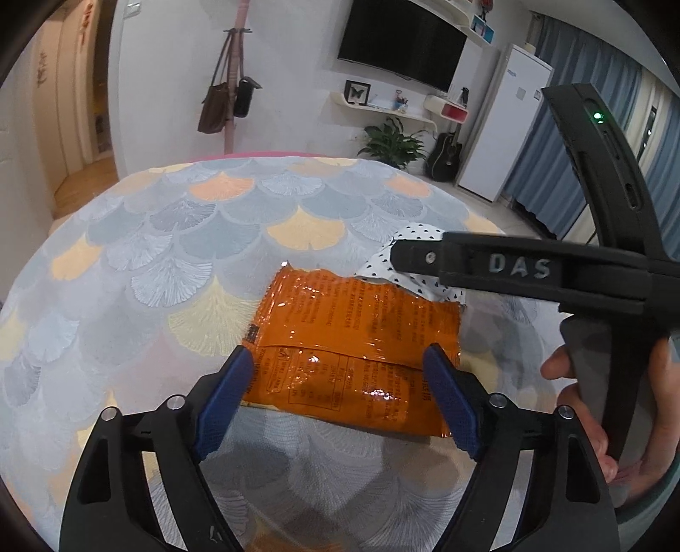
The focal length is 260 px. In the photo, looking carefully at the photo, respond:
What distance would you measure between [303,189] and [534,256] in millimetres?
197

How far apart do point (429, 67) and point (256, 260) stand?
2125mm

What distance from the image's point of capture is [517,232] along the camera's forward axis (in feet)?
6.688

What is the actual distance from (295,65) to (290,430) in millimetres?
1675

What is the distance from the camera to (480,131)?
1884 mm

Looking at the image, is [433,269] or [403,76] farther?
[403,76]

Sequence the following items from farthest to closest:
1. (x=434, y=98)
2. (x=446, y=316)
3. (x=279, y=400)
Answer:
(x=434, y=98), (x=446, y=316), (x=279, y=400)

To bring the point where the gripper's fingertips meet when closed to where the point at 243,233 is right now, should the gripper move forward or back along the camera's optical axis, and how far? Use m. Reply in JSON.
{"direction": "forward", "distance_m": 0.042}

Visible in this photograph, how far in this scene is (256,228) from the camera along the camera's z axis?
17.9 cm

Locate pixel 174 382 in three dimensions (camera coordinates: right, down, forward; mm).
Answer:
(-80, 49, 100)

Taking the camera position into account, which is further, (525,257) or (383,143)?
(383,143)

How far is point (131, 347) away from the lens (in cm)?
10.3

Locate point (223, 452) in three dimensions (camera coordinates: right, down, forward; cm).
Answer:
(-5.1, 7.4, 8.7)

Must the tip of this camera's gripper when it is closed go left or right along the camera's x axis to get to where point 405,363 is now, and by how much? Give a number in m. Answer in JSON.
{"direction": "right", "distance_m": 0.031}

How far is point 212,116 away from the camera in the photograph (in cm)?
90.7

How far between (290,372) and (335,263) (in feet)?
0.272

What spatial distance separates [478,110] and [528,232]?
1337mm

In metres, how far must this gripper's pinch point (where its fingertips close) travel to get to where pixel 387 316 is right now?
0.030

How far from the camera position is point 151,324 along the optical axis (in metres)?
0.115

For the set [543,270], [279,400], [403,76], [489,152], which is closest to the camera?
[543,270]

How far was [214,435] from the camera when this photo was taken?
0.066 m

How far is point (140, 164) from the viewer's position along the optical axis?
42.55 inches

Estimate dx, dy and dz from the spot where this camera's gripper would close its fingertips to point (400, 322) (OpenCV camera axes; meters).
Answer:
(0.031, -0.014, 0.001)

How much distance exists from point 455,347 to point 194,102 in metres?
1.578

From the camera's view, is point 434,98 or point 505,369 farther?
point 434,98

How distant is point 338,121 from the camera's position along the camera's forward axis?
154.3cm

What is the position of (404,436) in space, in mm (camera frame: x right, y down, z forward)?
(31, 75, 108)
